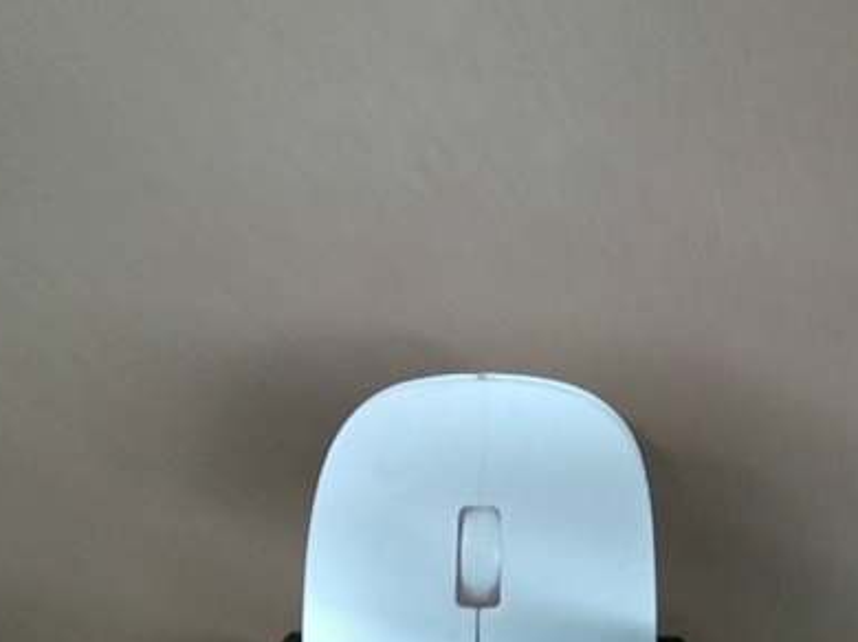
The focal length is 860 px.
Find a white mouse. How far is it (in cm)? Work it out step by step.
Position in the image: (478, 546)
Opposite edges: (302, 624), (654, 624)
Span in the image = 654 − 302 = 352 px
Real span ≈ 5.8 cm
Distance from the camera = focal length × real span / span in the image = 860 × 5.8 / 352 = 14.2 cm
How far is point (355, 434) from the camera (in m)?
0.15
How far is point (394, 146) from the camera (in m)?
0.17
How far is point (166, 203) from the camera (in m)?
0.17
